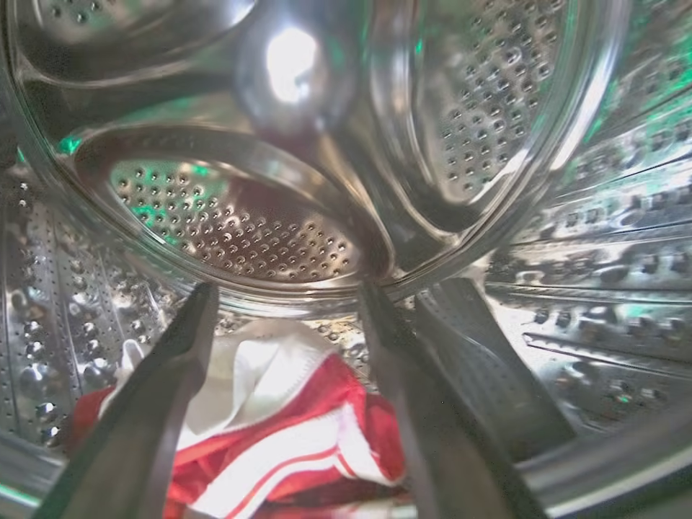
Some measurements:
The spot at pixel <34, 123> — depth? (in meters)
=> 0.265m
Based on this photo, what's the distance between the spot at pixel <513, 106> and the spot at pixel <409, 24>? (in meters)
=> 0.119m
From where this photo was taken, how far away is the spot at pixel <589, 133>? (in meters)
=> 0.309m
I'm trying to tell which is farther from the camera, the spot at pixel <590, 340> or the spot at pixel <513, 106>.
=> the spot at pixel <513, 106>
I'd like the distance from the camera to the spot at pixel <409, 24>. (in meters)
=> 0.276m
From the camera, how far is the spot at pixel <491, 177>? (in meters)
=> 0.353m
